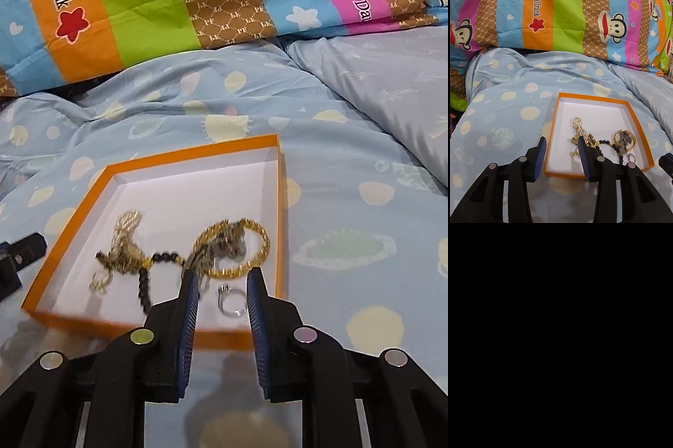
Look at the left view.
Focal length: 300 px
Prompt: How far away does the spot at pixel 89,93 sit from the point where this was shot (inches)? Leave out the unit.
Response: 21.2

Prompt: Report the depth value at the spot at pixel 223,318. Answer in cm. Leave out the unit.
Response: 19.2

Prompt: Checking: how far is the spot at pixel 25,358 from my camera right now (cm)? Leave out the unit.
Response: 19.8

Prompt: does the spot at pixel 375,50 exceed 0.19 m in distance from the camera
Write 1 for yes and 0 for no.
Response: 1

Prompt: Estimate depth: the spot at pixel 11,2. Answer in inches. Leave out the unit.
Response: 13.9

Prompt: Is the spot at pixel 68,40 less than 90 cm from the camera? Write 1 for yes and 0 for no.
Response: 1

